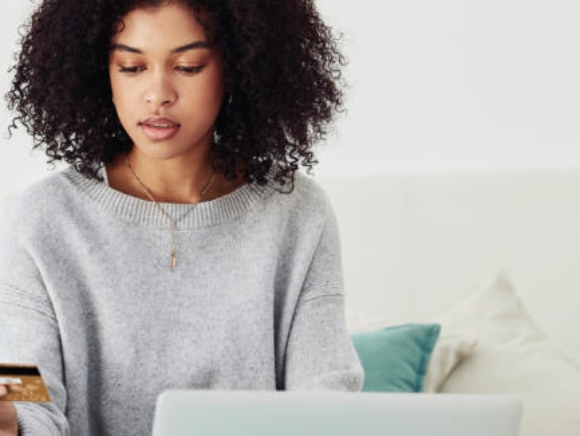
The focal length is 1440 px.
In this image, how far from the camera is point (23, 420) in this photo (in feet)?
4.87

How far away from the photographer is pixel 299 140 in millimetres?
1883

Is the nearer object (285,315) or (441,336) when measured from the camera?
(285,315)

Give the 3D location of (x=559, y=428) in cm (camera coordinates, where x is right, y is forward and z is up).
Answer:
(44, 236, -34)

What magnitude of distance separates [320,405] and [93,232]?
0.77 meters

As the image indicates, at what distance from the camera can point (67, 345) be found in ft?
5.59

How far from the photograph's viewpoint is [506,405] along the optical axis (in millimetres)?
1142

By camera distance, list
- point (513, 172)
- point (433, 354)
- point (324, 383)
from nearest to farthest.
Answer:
point (324, 383) < point (433, 354) < point (513, 172)

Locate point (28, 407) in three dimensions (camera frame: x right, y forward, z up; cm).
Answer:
(-28, 151, -20)

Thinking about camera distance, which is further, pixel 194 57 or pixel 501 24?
pixel 501 24

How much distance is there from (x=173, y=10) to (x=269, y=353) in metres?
0.43

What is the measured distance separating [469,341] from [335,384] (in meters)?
0.84

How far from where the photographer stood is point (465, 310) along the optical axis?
2.65m

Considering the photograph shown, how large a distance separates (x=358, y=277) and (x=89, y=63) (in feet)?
3.83

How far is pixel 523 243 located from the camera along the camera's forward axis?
9.35ft

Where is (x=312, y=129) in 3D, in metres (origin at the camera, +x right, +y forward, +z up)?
(0.03, 1.95, 0.12)

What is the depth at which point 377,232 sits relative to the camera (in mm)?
2934

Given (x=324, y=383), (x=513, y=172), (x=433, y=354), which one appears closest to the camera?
(x=324, y=383)

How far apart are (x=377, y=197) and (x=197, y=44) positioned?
4.08 feet

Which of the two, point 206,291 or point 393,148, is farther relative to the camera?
point 393,148

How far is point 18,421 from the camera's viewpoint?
4.85 ft

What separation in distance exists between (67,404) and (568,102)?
1.56m

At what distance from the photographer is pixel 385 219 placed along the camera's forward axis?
293cm
